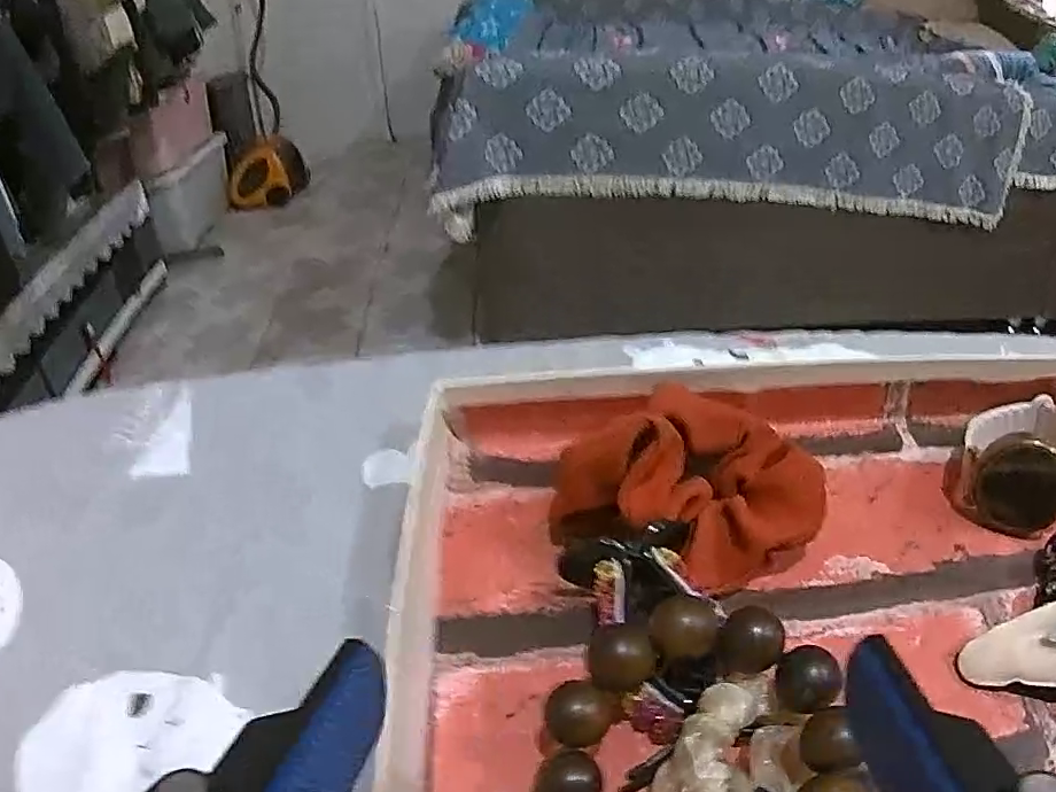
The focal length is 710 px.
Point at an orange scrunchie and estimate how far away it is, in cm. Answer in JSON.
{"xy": [697, 462], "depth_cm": 26.6}
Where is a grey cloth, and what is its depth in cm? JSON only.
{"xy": [613, 93], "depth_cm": 122.6}
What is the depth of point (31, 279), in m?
1.332
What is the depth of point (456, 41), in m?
1.997
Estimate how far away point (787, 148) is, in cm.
133.8
